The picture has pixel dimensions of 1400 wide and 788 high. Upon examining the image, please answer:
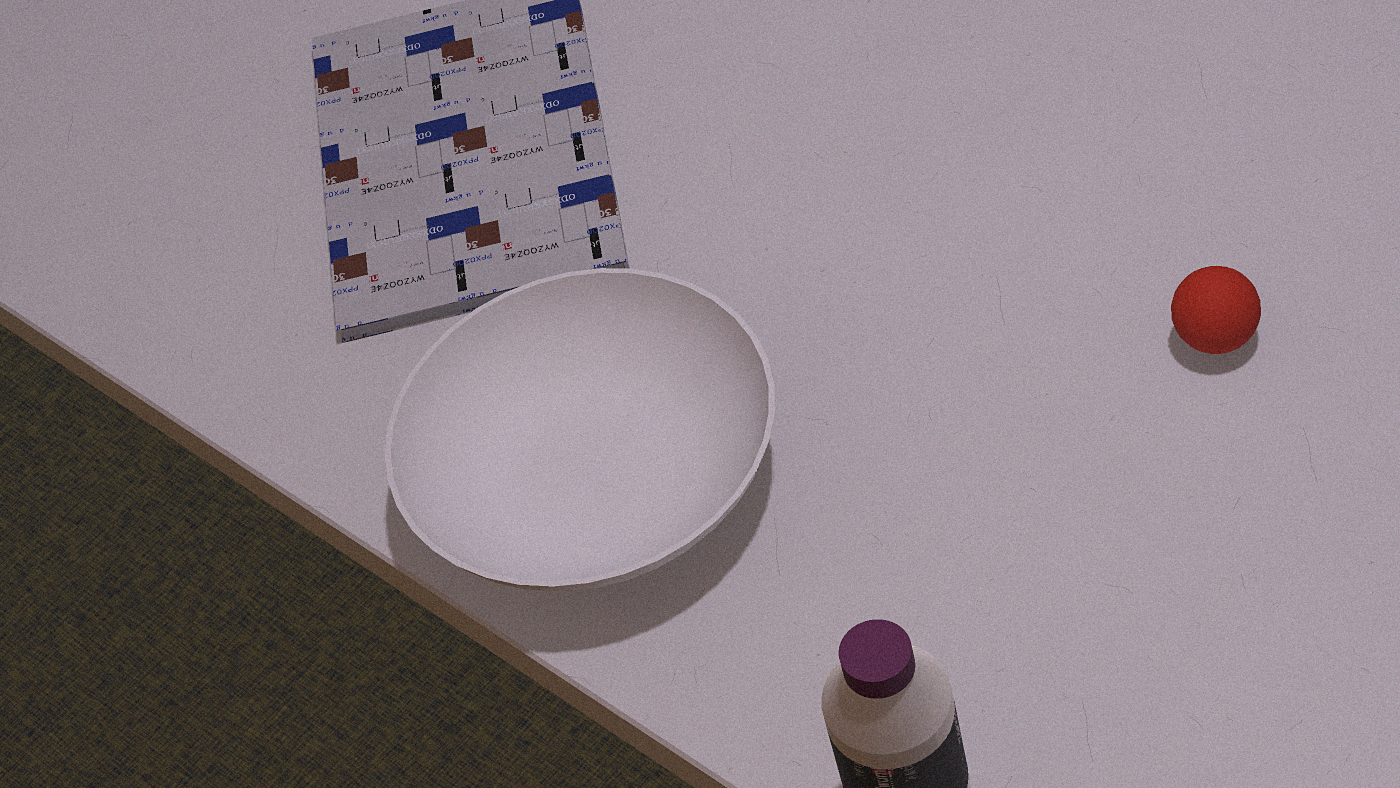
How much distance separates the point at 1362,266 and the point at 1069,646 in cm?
26.1

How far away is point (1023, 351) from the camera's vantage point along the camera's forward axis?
51.01 inches

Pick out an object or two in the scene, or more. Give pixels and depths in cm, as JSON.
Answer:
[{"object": "book", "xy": [460, 160], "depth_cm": 143.5}, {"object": "bottle", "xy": [892, 713], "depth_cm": 106.6}]

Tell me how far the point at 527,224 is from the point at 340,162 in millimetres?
127

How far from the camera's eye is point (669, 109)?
1446mm

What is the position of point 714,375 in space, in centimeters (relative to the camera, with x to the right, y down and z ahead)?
(0.7, -0.9, 129.8)

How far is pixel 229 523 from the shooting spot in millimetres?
2248

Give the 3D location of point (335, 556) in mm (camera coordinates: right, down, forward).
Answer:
(-308, 137, 2204)

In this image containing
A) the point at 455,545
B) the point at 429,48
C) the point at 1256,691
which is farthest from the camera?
the point at 429,48

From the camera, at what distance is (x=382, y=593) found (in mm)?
2171

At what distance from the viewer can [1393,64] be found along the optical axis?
1.369 metres

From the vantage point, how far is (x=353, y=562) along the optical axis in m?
2.197

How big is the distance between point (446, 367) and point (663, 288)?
0.116m

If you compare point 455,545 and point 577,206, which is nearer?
point 455,545

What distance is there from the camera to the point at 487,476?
1300mm

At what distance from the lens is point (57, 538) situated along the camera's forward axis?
2.272 metres

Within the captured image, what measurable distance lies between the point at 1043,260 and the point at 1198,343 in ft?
0.357

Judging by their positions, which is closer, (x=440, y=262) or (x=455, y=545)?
(x=455, y=545)
